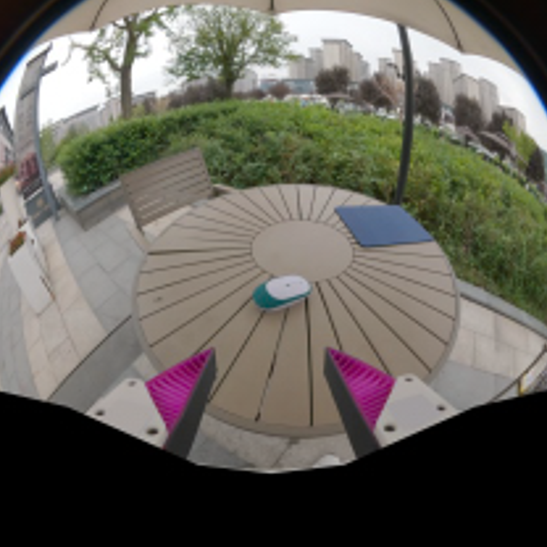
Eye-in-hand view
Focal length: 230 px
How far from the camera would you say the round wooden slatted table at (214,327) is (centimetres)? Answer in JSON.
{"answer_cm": 36.3}
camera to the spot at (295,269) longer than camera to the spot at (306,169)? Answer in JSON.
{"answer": false}
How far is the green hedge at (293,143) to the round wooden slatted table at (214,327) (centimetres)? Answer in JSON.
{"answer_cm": 202.0}
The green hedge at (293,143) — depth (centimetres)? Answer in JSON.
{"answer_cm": 188.9}
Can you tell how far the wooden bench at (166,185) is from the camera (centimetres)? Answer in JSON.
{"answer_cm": 98.9}
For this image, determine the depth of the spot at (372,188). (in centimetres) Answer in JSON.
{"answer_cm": 156.5}
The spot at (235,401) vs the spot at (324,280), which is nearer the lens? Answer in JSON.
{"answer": "spot at (235,401)"}
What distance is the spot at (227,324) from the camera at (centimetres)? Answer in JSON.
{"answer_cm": 36.7}
